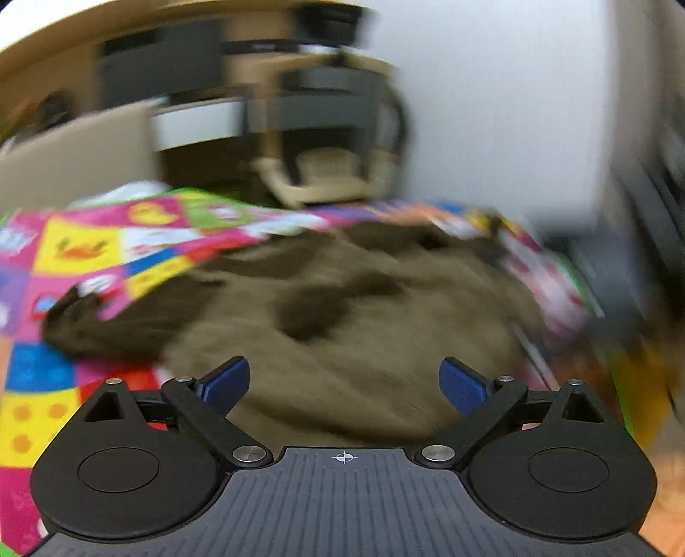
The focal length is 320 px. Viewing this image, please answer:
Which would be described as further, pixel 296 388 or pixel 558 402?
pixel 296 388

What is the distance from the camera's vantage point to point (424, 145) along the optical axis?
1025 mm

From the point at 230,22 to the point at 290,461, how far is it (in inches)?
77.46

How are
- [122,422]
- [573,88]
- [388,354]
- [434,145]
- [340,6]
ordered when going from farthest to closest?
[434,145]
[340,6]
[573,88]
[388,354]
[122,422]

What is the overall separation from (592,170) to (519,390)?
0.707 m

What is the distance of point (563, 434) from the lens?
0.056m

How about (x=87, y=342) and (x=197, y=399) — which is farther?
(x=87, y=342)

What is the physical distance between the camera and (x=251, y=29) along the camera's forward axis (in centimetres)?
131.8

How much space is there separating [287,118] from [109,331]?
0.881 m

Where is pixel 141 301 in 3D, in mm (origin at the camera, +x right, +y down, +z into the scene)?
(-227, 21, 311)

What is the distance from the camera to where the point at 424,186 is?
3.607 feet

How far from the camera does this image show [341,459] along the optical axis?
0.059 meters

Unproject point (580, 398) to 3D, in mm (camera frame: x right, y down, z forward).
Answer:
(72, 35, 73)

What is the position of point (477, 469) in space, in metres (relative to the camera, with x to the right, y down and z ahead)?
(0.027, 0.037, 0.052)

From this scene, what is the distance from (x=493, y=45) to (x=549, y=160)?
1.155ft

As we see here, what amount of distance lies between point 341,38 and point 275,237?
70.6 centimetres

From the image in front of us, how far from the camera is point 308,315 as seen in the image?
27.4 cm

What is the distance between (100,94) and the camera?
3.309 ft

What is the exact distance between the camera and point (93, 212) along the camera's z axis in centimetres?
57.6

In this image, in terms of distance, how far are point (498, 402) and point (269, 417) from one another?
0.504 feet

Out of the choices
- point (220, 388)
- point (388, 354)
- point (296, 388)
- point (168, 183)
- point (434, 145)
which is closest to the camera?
point (220, 388)

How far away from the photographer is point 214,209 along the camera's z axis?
0.845 metres

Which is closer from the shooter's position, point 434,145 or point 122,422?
point 122,422
